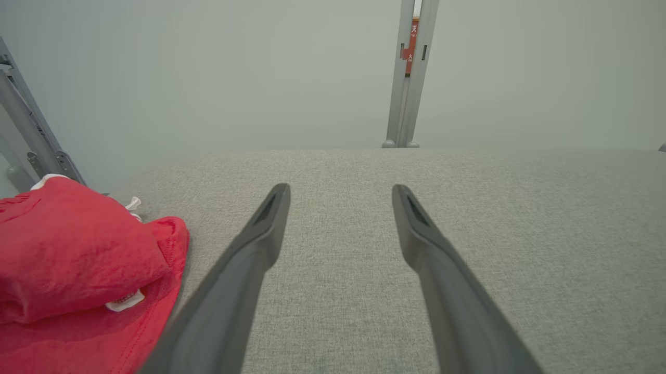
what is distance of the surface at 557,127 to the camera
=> Looks like 73 cm.
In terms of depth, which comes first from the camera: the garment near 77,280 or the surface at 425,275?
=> The closer one is the surface at 425,275.
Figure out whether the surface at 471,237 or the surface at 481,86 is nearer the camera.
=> That would be the surface at 471,237.
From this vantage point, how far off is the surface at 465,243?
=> Somewhere near 25 cm.
